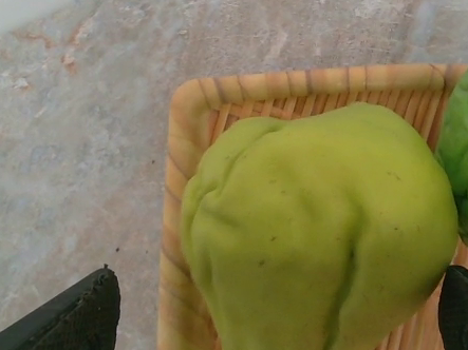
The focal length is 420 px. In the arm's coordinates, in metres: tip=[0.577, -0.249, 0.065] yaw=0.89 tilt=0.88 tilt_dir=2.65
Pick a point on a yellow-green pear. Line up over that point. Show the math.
Yellow-green pear: at (317, 230)
Where the gripper would land: (279, 289)
Error right in the image ≈ 0.012 m
Error up in the image ≈ 0.009 m
Image right, in the arm's axes = (cos(yaw), sin(yaw)) = (cos(0.89), sin(0.89)) = (0.629, 0.777)
Image up, in the arm's axes = (-sin(yaw), cos(yaw)) = (-0.777, 0.629)
Move = error right × image right + error up × image up = 0.012 × (0.629, 0.777) + 0.009 × (-0.777, 0.629) = (0.001, 0.015) m
Goal = tip + move = (0.577, -0.249) + (0.001, 0.015) = (0.578, -0.234) m
Length of the move = √(0.001² + 0.015²) = 0.015 m
Already lined up (within 0.02 m)? 0.015 < 0.02, so yes
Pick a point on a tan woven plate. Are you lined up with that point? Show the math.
Tan woven plate: at (175, 288)
Where the gripper would land: (279, 289)
Error right in the image ≈ -0.037 m
Error up in the image ≈ 0.002 m
Image right, in the arm's axes = (cos(yaw), sin(yaw)) = (cos(0.89), sin(0.89)) = (0.629, 0.777)
Image up, in the arm's axes = (-sin(yaw), cos(yaw)) = (-0.777, 0.629)
Move = error right × image right + error up × image up = -0.037 × (0.629, 0.777) + 0.002 × (-0.777, 0.629) = (-0.025, -0.027) m
Goal = tip + move = (0.577, -0.249) + (-0.025, -0.027) = (0.552, -0.276) m
Length of the move = √((-0.025)² + (-0.027)²) = 0.037 m
Lined up (within 0.02 m)? 0.037 ≥ 0.02, so no
